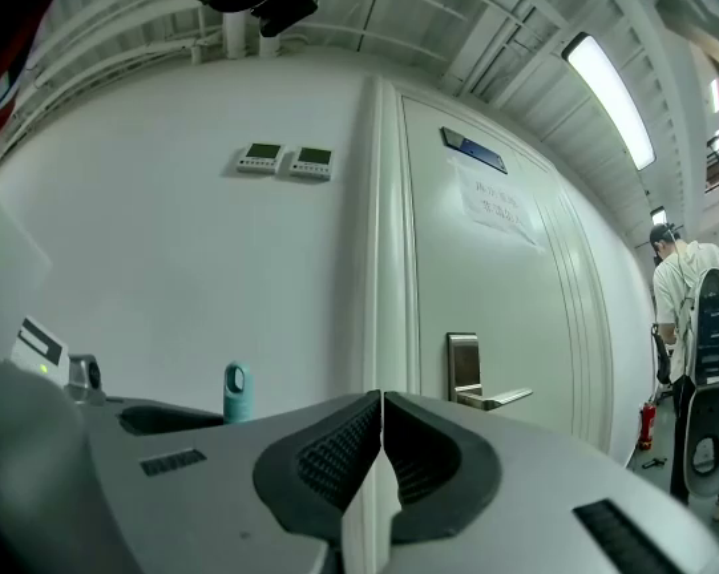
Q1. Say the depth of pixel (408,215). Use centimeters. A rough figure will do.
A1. 41 cm.

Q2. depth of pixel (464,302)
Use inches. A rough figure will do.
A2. 15 in.

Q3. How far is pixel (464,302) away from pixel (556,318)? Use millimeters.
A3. 393 mm.

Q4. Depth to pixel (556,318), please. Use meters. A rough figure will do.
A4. 0.44 m.

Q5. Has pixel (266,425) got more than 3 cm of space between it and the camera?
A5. Yes.

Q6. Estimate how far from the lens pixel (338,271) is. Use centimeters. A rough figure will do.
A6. 34 cm.

